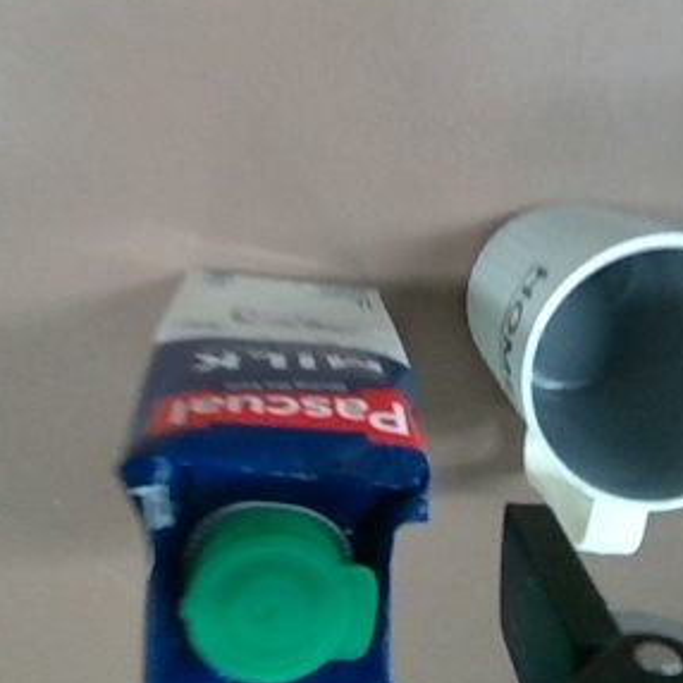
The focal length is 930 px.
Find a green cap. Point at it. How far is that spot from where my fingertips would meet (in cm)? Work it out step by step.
Where the fingertips would meet: at (228, 558), depth ≈ 16.4 cm
Green cap: at (275, 605), depth ≈ 16.6 cm
Forward = object depth - fingertip depth = 16.6 - 16.4 = 0.2 cm
Right of the fingertips ≈ 0.8 cm
Down from the fingertips ≈ 0.9 cm
Distance = sqrt(forward^2 + right^2 + down^2) = sqrt(0.2^2 + 0.8^2 + 0.9^2) = 1.2 cm
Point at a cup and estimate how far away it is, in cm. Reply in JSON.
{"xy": [643, 342], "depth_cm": 35.1}
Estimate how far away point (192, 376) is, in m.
0.225
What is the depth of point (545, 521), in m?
0.141
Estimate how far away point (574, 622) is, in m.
0.115
